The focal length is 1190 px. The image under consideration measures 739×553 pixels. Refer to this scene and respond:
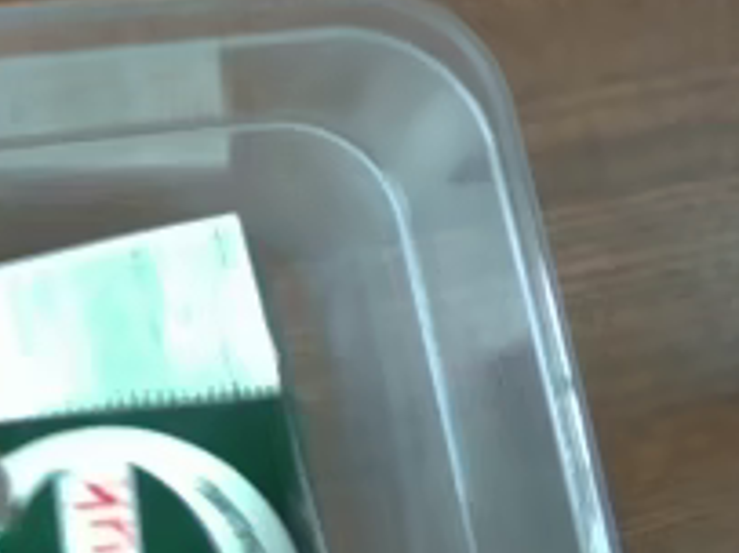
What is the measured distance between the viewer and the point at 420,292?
0.18 metres

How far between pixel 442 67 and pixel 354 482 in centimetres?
11.4

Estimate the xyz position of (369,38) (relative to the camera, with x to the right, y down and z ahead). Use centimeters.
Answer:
(0.0, -3.1, 15.4)

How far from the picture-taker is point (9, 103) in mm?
152

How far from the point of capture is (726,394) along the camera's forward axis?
270 millimetres

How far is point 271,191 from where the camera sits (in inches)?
8.24

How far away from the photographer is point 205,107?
168mm

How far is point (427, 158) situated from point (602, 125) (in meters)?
0.12

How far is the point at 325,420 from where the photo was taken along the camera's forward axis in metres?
0.24

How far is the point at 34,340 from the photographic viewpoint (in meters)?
0.20

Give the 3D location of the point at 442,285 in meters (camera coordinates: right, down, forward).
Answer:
(0.010, 0.001, 0.175)

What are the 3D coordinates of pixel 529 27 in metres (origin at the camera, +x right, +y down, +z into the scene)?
(0.036, -0.058, 0.274)

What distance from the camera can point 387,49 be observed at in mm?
155

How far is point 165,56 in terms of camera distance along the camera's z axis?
0.493 feet
